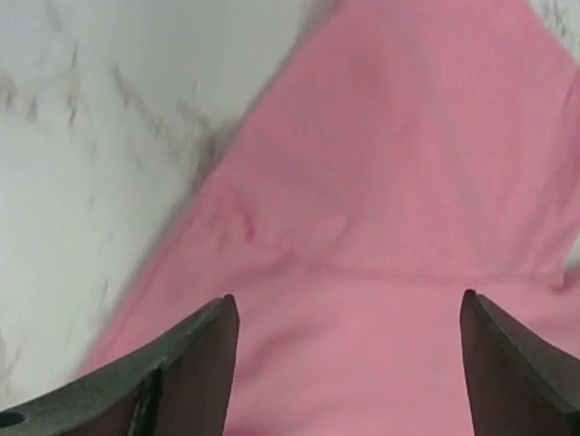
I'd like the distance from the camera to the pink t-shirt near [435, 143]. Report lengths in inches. Approx. 11.2 in
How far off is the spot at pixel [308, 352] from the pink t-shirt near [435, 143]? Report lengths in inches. Approx. 4.7 in
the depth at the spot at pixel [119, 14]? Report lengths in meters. Approx. 0.234 m
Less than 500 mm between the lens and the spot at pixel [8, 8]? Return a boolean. True
